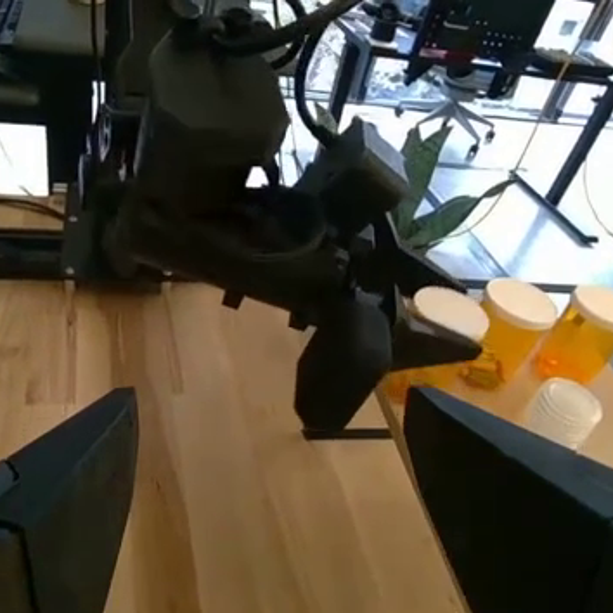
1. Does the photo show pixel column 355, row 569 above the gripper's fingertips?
No.
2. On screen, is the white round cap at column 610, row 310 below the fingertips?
No.
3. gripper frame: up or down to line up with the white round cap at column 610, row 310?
In the gripper frame, pointing straight at the white round cap at column 610, row 310 requires the gripper to move down.
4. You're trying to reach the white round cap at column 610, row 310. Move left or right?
Relative to the end effector, the white round cap at column 610, row 310 falls on the right.
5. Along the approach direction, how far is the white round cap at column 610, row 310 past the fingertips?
In the gripper's forward direction, the gap from the tips to the white round cap at column 610, row 310 measures 0.241 meters.
